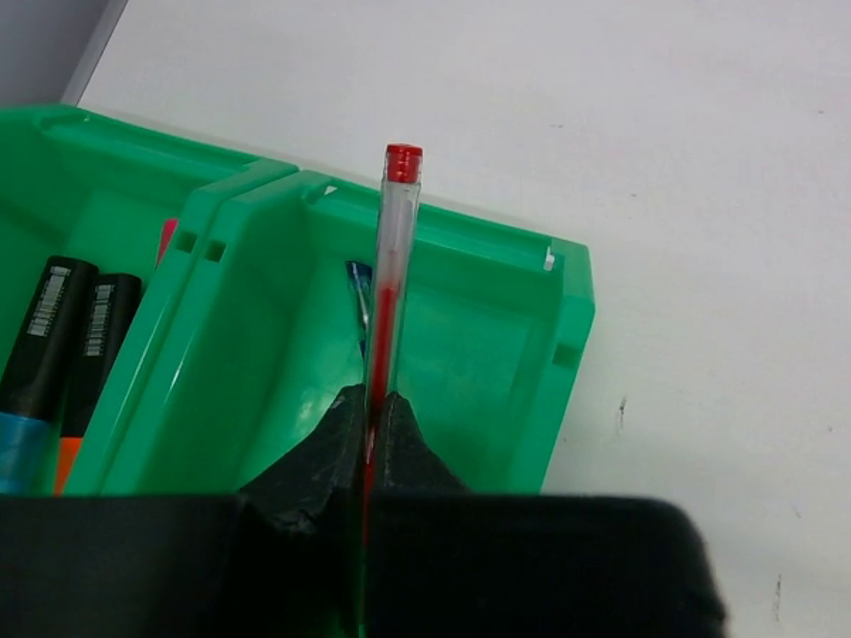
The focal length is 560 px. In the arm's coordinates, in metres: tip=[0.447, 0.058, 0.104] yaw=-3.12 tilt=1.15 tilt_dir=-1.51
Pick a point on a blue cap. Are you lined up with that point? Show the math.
Blue cap: pixel (12, 445)
Going straight down, the gripper lands at: (399, 440)
Gap right in the image ≈ -0.162 m
Gap up in the image ≈ -0.005 m
Image right, in the arm's axes = (cos(yaw), sin(yaw)) = (cos(-3.12), sin(-3.12)) = (-1.000, -0.022)
Image up, in the arm's axes = (-sin(yaw), cos(yaw)) = (0.022, -1.000)
Move = gap right * image right + gap up * image up = -0.162 * (-1.000, -0.022) + (-0.005) * (0.022, -1.000) = (0.162, 0.009) m
Target = tip + move = (0.447, 0.058) + (0.162, 0.009) = (0.609, 0.067) m
Length of the move = sqrt(0.162^2 + 0.009^2) = 0.162 m
Lined up (within 0.02 m)? 0.162 >= 0.02, so no
